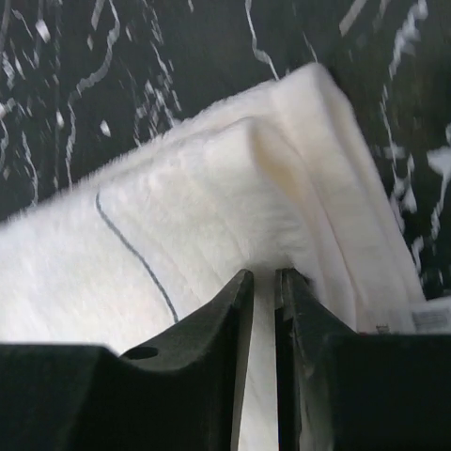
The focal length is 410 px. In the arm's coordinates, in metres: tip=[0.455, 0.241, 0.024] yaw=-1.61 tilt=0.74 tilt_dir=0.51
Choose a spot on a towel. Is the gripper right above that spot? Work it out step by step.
Towel: at (251, 192)
Going straight down, the gripper lands at: (263, 276)
Error right in the image ≈ -0.002 m
Error up in the image ≈ 0.032 m
Image right, in the arm's axes = (cos(yaw), sin(yaw)) = (cos(-1.61), sin(-1.61)) = (-0.039, -0.999)
Image up, in the arm's axes = (-sin(yaw), cos(yaw)) = (0.999, -0.039)
Move = error right × image right + error up × image up = -0.002 × (-0.039, -0.999) + 0.032 × (0.999, -0.039) = (0.032, 0.001) m
Goal = tip + move = (0.455, 0.241) + (0.032, 0.001) = (0.487, 0.242) m
Length of the move = √(0.032² + 0.001²) = 0.032 m
Lined up (within 0.02 m)? 0.032 ≥ 0.02, so no
